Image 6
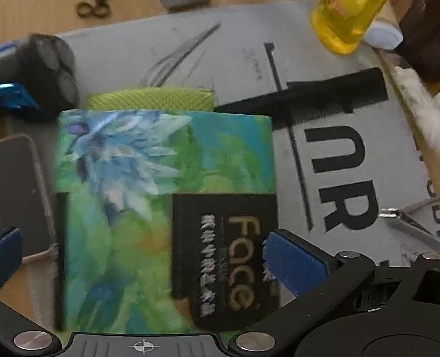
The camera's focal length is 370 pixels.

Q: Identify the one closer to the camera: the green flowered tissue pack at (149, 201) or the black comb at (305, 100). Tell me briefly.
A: The green flowered tissue pack is nearer.
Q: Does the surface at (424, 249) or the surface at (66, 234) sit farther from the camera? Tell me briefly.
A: The surface at (424, 249) is more distant.
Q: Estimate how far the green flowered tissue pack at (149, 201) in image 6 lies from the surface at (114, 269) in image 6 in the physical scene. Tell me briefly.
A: ~0.033 m
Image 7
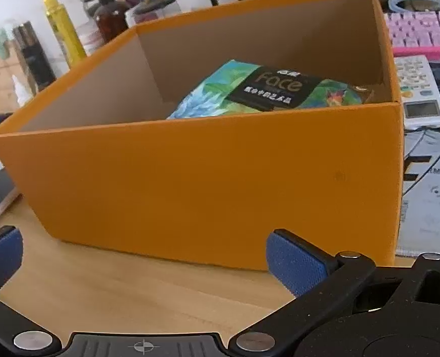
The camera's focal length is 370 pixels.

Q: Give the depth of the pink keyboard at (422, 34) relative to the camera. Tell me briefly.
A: 0.423 m or so.
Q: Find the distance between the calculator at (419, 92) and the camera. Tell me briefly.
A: Around 0.335 m.
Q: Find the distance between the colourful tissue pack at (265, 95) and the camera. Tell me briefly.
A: 0.262 m, roughly.
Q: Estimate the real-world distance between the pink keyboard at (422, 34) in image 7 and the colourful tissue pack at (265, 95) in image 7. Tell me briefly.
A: Straight line: 0.313 m.
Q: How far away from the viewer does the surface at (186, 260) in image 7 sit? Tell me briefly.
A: Around 0.275 m.
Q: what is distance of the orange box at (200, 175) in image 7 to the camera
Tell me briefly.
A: Maybe 0.213 m.
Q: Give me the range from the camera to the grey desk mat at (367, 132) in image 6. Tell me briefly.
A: It's about 0.299 m away.
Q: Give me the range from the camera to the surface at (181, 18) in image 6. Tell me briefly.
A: Close to 0.298 m.
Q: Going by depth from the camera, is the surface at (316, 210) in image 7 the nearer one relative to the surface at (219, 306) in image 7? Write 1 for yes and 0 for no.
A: 1
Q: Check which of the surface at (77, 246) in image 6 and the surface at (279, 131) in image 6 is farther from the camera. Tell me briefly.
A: The surface at (279, 131) in image 6.
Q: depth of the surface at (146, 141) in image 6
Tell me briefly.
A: Estimated at 0.168 m.
